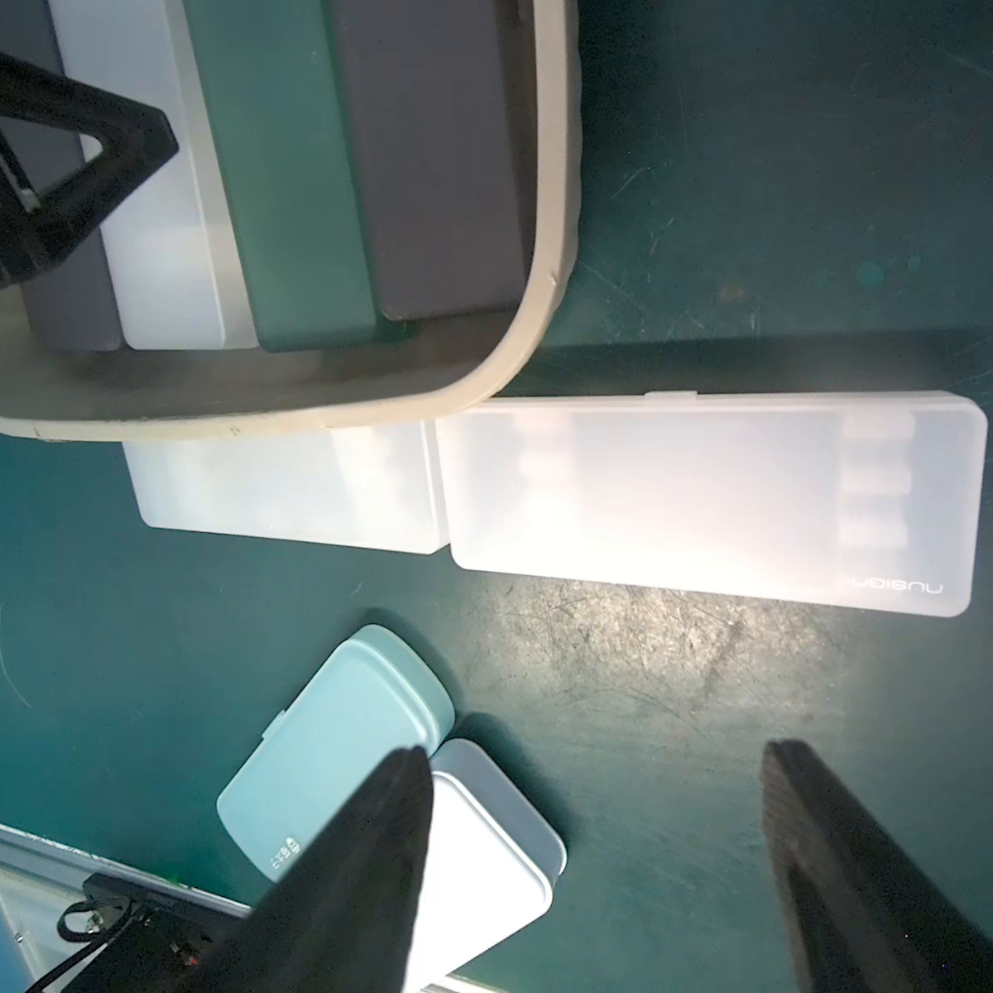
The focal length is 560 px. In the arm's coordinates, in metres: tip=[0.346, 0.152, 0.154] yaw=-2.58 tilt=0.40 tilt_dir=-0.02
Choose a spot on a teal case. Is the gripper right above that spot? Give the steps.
Teal case: at (371, 705)
Going straight down, the gripper lands at: (705, 546)
Offset right in the picture ≈ -0.167 m
Offset up in the picture ≈ -0.108 m
Picture right, in the arm's axes = (cos(yaw), sin(yaw)) = (cos(-2.58), sin(-2.58)) = (-0.846, -0.533)
Picture up, in the arm's axes = (-sin(yaw), cos(yaw)) = (0.533, -0.846)
Move = offset right × picture right + offset up × picture up = -0.167 × (-0.846, -0.533) + (-0.108) × (0.533, -0.846) = (0.084, 0.180) m
Goal = tip + move = (0.346, 0.152) + (0.084, 0.180) = (0.430, 0.332) m
Distance to move = √(0.084² + 0.180²) = 0.199 m
Lined up (within 0.02 m)? 0.199 ≥ 0.02, so no
